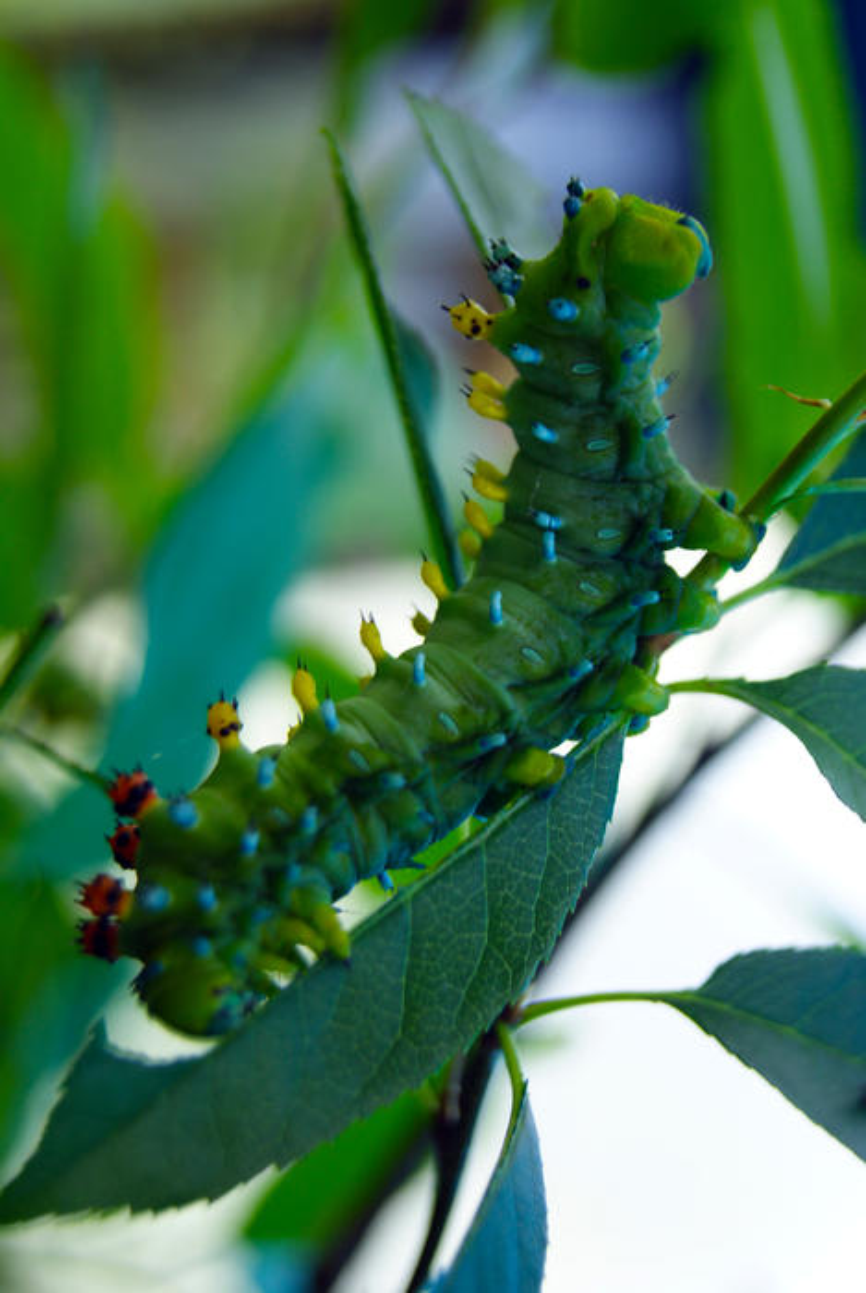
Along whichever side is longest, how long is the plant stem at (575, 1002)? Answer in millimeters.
Approx. 12 mm

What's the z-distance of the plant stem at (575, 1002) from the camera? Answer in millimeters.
Approx. 151 mm

